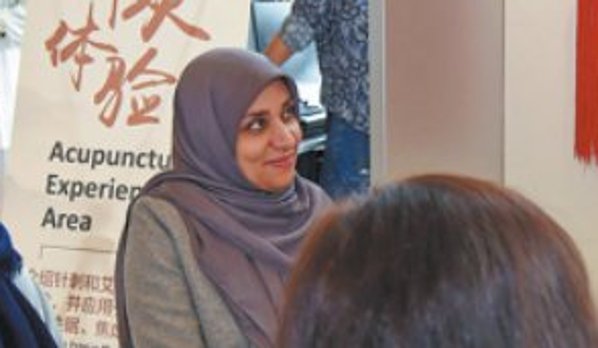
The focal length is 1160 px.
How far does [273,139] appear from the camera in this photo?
2067 mm

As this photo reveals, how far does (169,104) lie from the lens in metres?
3.31

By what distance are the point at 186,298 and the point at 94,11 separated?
174 centimetres

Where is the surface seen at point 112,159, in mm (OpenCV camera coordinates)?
(-539, -40, 3382)

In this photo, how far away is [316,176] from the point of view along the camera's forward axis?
14.3 feet

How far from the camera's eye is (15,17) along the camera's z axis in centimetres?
447

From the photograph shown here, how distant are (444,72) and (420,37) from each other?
4.4 inches

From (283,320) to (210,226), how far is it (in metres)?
1.16

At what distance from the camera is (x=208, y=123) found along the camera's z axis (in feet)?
6.72

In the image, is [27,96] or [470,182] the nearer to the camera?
[470,182]

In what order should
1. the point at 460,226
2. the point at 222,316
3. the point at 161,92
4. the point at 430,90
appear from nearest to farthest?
1. the point at 460,226
2. the point at 222,316
3. the point at 430,90
4. the point at 161,92

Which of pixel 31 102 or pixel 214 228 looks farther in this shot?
pixel 31 102

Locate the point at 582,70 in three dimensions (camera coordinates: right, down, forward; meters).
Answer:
(0.67, -0.24, 2.72)

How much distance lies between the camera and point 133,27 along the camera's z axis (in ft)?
11.1

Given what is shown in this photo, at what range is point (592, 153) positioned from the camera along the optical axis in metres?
2.74

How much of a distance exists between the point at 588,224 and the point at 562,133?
0.76 feet

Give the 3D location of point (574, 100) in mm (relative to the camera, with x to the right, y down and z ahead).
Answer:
(660, -175, 2776)

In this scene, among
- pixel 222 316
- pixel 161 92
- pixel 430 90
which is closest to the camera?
pixel 222 316

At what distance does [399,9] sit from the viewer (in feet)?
8.56

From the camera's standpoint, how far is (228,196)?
204 cm

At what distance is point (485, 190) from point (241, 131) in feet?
4.15

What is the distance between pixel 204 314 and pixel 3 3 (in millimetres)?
3079

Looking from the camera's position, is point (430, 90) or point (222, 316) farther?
point (430, 90)
